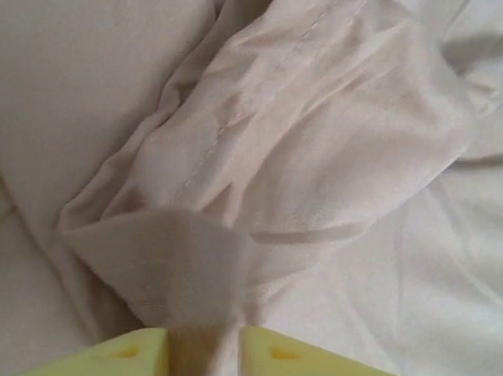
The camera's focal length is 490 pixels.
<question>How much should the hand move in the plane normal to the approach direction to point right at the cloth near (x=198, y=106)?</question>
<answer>0.001 metres left and 0.039 metres up.</answer>
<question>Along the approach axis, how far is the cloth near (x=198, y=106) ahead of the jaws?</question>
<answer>0.033 metres.</answer>
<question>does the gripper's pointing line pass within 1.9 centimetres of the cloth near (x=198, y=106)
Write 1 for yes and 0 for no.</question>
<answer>0</answer>
